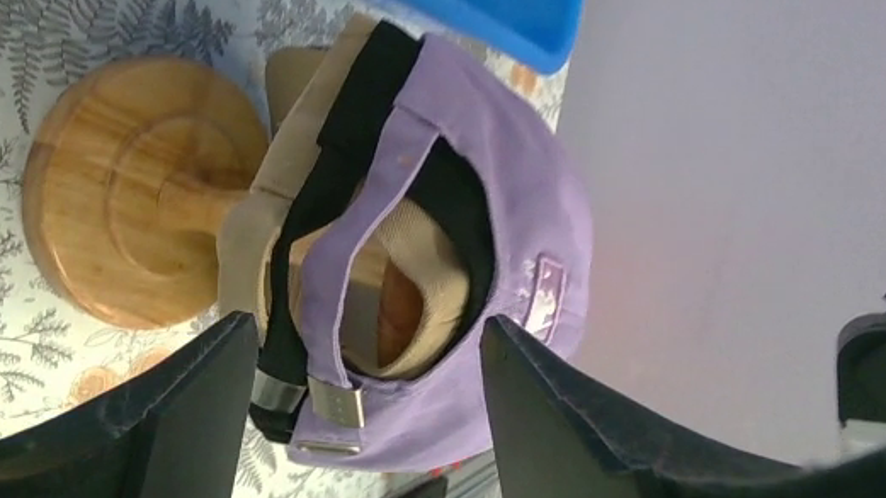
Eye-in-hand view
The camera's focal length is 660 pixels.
Lining my fingers up with the tan cap takes a sideways move of 3.3cm to the left.
The along-axis distance from the fingertips to the tan cap works out to 5.1cm.
